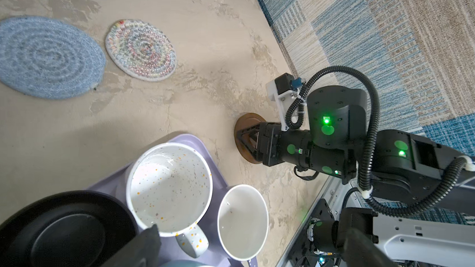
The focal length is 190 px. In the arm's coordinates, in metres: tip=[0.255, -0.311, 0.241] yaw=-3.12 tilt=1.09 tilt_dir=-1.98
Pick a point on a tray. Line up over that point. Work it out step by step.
Tray: pixel (109, 186)
Spot straight below the gripper: (140, 237)
Offset right in the picture ≈ -0.050 m
Offset up in the picture ≈ 0.054 m
Picture right, in the arm's axes = (cos(yaw), sin(yaw)) = (cos(-3.12), sin(-3.12)) = (-1.000, -0.022)
Picture up, in the arm's axes = (-sin(yaw), cos(yaw)) = (0.022, -1.000)
Move = offset right · picture right + offset up · picture up = -0.050 · (-1.000, -0.022) + 0.054 · (0.022, -1.000) = (0.051, -0.053) m
New position = tip + move = (0.255, -0.311) + (0.051, -0.053) = (0.306, -0.364) m
Length of the move = √(0.051² + (-0.053)²) = 0.074 m
Already lined up (within 0.02 m)? 0.074 ≥ 0.02, so no
